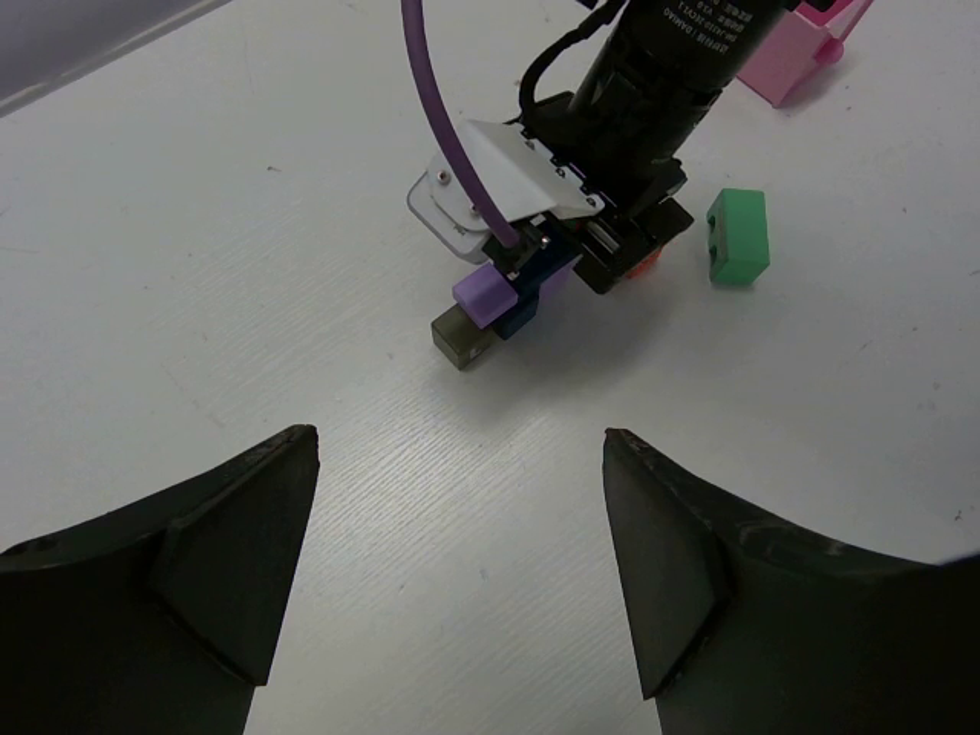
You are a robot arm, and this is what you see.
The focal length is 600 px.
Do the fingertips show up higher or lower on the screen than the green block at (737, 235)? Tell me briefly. The fingertips are lower in the camera image.
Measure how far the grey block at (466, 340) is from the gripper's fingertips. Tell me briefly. That's about 9.1 inches.
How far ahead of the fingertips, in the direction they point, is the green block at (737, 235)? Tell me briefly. Looks like 9.8 inches.
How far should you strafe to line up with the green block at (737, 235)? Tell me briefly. For the green block at (737, 235): 7.0 inches right.
